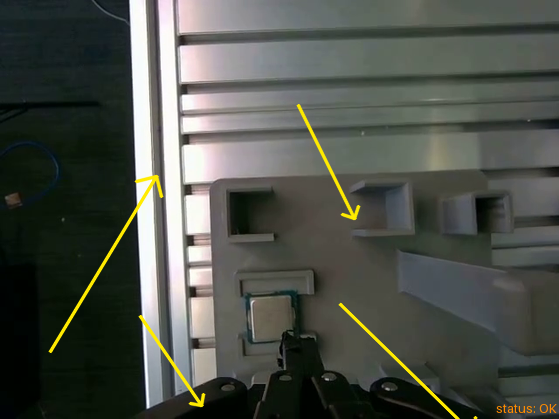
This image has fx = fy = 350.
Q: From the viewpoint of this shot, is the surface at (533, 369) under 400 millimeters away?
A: yes
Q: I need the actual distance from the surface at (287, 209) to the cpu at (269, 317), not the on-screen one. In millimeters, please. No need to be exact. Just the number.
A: 81
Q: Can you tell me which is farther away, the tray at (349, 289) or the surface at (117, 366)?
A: surface at (117, 366)
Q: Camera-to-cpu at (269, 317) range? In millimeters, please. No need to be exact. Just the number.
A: 248
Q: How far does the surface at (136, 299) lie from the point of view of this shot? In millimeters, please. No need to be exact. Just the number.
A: 1087
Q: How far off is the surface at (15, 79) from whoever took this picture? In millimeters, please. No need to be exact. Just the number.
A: 1113
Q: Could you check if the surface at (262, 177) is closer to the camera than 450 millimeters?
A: yes
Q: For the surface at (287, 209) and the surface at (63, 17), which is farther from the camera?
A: surface at (63, 17)
